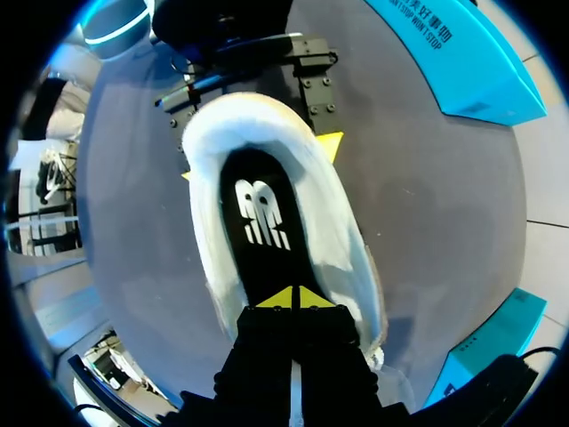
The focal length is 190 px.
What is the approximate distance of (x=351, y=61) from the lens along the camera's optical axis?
0.159 metres

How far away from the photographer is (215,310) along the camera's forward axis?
0.180 metres

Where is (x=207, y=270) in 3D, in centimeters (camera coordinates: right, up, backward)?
(-5.0, -2.9, -9.4)

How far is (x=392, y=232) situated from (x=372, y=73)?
0.620 feet

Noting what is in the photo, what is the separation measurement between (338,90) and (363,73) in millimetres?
47

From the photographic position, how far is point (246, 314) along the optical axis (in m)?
0.076

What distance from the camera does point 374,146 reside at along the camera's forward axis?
168 millimetres

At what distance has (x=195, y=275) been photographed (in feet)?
0.579

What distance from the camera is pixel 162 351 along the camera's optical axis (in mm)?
187

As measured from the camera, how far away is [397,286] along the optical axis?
180mm

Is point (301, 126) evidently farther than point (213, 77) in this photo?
No

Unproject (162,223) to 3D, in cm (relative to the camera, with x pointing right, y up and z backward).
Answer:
(-15.2, -0.6, -17.1)

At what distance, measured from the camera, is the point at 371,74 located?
0.527 feet

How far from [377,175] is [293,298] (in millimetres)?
141

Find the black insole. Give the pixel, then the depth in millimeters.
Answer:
(262, 214), 128 millimeters

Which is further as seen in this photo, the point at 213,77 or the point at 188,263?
the point at 188,263

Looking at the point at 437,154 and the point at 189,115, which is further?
the point at 437,154

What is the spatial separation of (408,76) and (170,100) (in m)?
0.268
